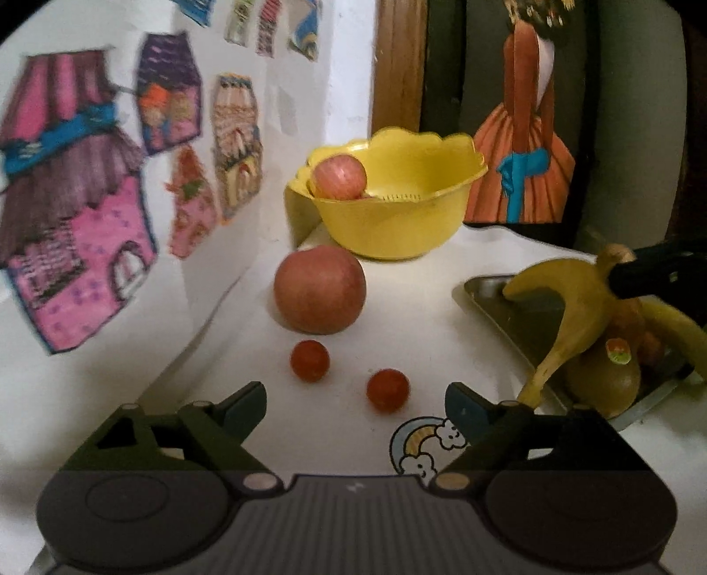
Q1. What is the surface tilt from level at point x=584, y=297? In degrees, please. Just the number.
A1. 52

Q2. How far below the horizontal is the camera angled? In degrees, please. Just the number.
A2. 29

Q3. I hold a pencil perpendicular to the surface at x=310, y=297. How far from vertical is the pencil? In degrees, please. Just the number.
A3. 72

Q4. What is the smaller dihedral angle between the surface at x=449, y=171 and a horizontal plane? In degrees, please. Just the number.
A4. 84

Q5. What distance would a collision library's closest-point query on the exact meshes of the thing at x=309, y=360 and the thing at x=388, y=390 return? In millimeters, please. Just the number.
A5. 30

